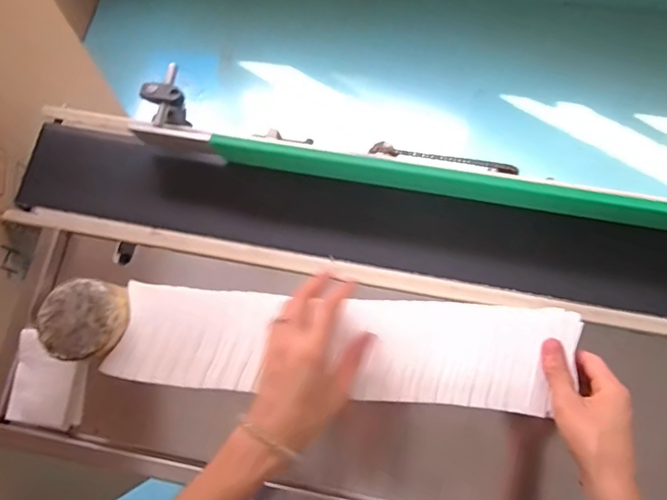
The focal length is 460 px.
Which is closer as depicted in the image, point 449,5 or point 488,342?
point 488,342

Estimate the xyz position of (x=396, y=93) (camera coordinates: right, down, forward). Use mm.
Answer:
(262, -643, 1889)

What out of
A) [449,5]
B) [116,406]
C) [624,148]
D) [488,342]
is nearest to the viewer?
[488,342]

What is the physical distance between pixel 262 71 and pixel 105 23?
1.846ft

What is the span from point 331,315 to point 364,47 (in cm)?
166.0

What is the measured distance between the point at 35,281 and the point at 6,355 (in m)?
0.088

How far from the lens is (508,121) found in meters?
1.758

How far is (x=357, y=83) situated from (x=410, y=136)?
12.19 inches

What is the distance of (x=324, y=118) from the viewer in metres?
1.875

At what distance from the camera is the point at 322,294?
419 mm

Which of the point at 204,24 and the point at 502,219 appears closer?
the point at 502,219

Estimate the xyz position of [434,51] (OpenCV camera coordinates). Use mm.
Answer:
(398, -775, 1783)

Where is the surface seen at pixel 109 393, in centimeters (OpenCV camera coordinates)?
(-34.3, 22.1, 73.6)

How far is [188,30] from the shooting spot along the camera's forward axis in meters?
1.719

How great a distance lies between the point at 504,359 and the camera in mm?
445

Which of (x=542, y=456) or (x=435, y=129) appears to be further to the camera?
(x=435, y=129)

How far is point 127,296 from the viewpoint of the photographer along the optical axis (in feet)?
1.642

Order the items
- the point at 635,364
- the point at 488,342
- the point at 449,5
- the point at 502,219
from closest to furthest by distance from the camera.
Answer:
the point at 488,342 → the point at 502,219 → the point at 635,364 → the point at 449,5

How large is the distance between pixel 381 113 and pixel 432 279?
151.9 centimetres

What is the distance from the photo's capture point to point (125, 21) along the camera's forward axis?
1.681 metres

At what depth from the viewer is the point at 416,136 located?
194.1 cm

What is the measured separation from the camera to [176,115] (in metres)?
0.640

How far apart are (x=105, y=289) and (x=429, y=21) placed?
1.655 m
